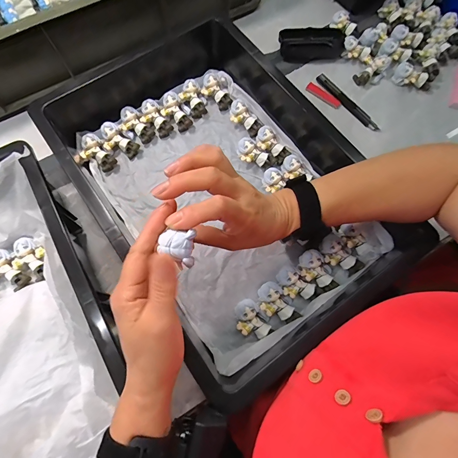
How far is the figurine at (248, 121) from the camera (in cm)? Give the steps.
Edge pixels: (230, 105), (259, 128)
Real span parallel to the image plane ~ 6.0 cm
Apparent span = sqrt((259 - 230)**2 + (128 - 105)**2) = 37 px
Focal length ~ 300 px
Distance = focal length * real span / apparent span = 300 * 6.0 / 37 = 48.6 cm
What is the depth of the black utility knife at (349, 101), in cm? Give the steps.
Edge pixels: (318, 76), (377, 130)
Real span parallel to the image plane ~ 13.8 cm
Apparent span = sqrt((377 - 318)**2 + (130 - 76)**2) = 80 px
Distance = focal length * real span / apparent span = 300 * 13.8 / 80 = 51.8 cm
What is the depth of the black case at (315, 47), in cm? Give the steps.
Edge pixels: (280, 46), (344, 41)
Real span parallel to the image plane ~ 11.5 cm
Apparent span = sqrt((344 - 280)**2 + (46 - 41)**2) = 64 px
Distance = focal length * real span / apparent span = 300 * 11.5 / 64 = 53.9 cm
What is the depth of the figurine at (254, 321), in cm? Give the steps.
Edge pixels: (238, 303), (262, 338)
Real span parallel to the image plane ~ 5.4 cm
Apparent span = sqrt((262 - 238)**2 + (338 - 303)**2) = 42 px
Distance = focal length * real span / apparent span = 300 * 5.4 / 42 = 38.6 cm
